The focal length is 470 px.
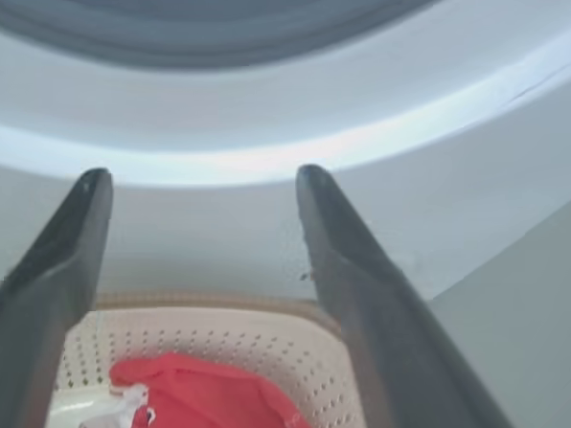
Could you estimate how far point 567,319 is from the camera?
60.2 cm

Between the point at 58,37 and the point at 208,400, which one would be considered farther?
the point at 208,400

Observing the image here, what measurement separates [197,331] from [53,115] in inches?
7.86

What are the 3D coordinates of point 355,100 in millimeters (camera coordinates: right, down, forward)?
(40, -66, 278)

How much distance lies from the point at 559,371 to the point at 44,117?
22.48 inches

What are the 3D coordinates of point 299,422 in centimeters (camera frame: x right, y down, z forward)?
(0.9, 16.4, 40.1)

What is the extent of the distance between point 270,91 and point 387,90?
0.07 metres

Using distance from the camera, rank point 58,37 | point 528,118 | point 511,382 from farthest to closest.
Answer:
1. point 511,382
2. point 528,118
3. point 58,37

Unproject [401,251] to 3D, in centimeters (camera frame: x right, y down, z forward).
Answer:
(9.3, 3.0, 41.3)

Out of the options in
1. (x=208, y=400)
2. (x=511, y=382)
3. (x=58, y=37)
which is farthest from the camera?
(x=511, y=382)

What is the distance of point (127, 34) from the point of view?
21.7 cm

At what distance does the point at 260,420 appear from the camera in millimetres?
382

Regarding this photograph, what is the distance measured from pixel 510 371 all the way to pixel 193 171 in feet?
1.40

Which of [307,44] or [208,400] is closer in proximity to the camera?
[307,44]

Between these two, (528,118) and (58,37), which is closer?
(58,37)

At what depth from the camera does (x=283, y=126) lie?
28.9 cm

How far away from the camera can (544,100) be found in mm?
267

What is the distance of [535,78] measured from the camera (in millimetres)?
260

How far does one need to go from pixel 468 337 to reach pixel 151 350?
34.6 cm

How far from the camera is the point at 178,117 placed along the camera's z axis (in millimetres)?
272

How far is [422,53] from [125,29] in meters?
0.15

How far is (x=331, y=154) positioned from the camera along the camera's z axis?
0.30 meters

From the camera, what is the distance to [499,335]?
57.1cm
